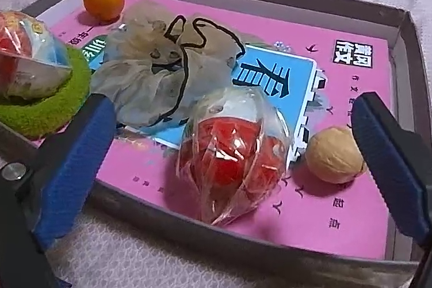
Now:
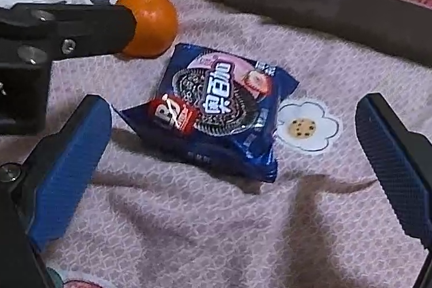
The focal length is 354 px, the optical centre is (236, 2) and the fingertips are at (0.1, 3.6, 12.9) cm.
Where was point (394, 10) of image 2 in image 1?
[179, 223]
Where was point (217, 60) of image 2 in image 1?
out of view
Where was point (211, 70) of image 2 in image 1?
out of view
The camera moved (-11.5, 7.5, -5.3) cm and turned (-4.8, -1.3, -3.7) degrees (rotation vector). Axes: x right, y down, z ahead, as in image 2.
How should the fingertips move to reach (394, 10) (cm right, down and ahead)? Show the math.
In image 1: (179, 223)
Lens distortion: too large to triangulate
Estimated depth ≈ 18.4 cm
Right of the camera ≈ 8.9 cm
Down from the camera ≈ 0.5 cm
Offset = (right, down, depth) − fingertips = (8.9, 0.5, 18.4) − (0.1, 3.6, 12.9) = (8.8, -3.1, 5.5) cm
Would the fingertips close on that exact spot? no
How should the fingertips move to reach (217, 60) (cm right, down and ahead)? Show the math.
In image 1: out of view, so can't triangulate
Estimated depth ≈ 16.7 cm
Right of the camera = (x − centre x) × depth / focal length = (217 − 236) × 16.7 / 354 = -0.9 cm
Down from the camera = (y − centre y) × depth / focal length = (60 − 2) × 16.7 / 354 = 2.7 cm
Offset = (right, down, depth) − fingertips = (-0.9, 2.7, 16.7) − (0.1, 3.6, 12.9) = (-1.0, -0.9, 3.8) cm
Would the fingertips close on that exact spot? no
